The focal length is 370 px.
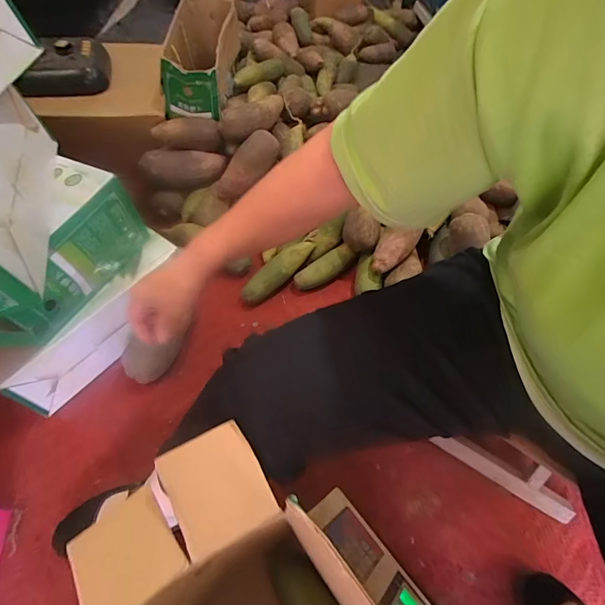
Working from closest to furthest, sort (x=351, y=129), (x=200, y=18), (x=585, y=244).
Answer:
1. (x=585, y=244)
2. (x=351, y=129)
3. (x=200, y=18)

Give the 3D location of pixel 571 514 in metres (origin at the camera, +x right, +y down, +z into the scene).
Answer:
(0.405, 0.319, 0.558)

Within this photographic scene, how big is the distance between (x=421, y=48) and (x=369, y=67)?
1.257m

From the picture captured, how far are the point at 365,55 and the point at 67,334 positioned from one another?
4.323 ft

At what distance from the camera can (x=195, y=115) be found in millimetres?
868

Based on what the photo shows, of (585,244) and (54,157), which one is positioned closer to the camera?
(585,244)

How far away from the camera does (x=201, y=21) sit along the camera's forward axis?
102.9 centimetres

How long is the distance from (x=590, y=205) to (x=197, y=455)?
0.277m

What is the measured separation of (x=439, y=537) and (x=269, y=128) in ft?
2.871

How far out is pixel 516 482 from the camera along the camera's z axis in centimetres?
58.2

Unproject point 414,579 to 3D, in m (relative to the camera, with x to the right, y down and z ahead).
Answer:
(0.158, 0.391, 0.524)

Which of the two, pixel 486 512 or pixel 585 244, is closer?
pixel 585 244

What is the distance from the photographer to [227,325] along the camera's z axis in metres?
0.757

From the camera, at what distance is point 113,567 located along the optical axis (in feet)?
0.813

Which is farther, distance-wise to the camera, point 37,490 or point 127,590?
point 37,490

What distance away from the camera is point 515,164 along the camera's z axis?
19.3 centimetres

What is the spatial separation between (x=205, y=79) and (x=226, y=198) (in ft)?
0.820

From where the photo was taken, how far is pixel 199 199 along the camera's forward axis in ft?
2.822

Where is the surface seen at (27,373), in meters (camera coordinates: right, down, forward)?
(-0.427, 0.110, 0.576)

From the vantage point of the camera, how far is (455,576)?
539mm

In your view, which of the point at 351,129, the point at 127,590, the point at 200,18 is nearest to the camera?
the point at 127,590

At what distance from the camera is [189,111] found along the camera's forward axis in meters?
0.859

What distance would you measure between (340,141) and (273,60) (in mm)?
997
